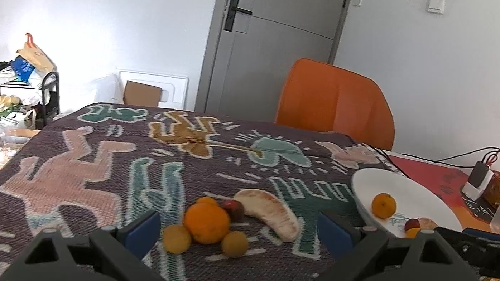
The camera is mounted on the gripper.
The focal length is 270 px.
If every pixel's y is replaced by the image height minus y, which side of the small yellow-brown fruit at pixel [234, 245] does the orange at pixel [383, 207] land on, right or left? right
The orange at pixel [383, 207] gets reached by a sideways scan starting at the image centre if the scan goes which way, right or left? right
